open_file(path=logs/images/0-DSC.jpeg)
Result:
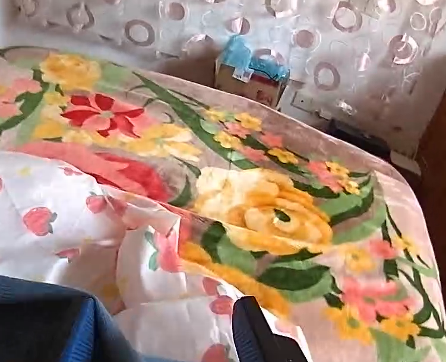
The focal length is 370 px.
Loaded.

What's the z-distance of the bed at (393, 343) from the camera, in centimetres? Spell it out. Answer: Fifty-six centimetres.
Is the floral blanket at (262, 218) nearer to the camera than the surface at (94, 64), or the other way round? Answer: The floral blanket at (262, 218).
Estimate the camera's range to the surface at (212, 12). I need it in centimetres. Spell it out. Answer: One hundred sixty-four centimetres.
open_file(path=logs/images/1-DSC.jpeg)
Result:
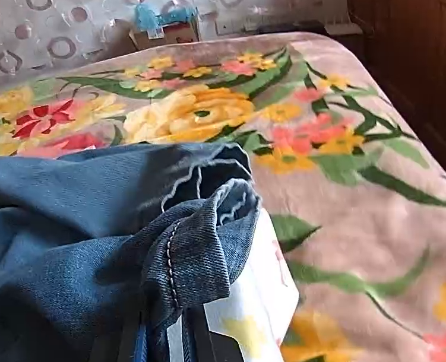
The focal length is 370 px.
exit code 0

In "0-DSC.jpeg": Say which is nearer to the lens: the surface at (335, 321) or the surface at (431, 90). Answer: The surface at (335, 321).
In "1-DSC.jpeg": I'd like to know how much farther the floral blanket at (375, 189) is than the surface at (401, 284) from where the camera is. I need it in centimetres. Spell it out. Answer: Fourteen centimetres.
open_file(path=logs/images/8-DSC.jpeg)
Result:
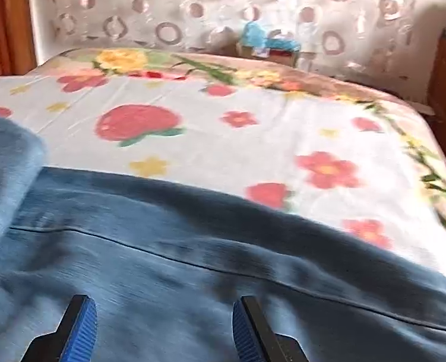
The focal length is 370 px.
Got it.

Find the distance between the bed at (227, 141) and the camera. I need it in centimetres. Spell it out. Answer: Thirty-two centimetres.
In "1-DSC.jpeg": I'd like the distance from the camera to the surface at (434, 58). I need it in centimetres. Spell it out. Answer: One hundred nineteen centimetres.
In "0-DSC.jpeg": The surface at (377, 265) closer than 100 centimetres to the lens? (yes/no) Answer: Yes.
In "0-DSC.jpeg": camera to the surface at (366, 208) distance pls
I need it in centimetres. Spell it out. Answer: Ninety-three centimetres.
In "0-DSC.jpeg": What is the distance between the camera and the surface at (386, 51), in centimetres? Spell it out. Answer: One hundred sixty-one centimetres.
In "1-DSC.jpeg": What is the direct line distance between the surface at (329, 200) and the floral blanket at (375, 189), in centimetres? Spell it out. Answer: Seven centimetres.
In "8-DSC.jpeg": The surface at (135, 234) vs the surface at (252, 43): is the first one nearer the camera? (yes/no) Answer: Yes.
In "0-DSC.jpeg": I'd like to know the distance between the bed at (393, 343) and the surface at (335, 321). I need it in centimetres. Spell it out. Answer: Twelve centimetres.
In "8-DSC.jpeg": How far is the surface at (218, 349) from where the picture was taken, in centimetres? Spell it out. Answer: Sixteen centimetres.
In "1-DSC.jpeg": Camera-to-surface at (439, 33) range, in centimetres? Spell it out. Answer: One hundred eleven centimetres.
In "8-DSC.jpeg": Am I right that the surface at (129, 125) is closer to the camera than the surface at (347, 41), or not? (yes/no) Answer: Yes.
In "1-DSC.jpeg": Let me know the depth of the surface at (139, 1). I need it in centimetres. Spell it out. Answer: One hundred sixty-five centimetres.
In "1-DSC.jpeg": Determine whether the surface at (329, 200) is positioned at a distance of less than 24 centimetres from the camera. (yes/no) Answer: No.
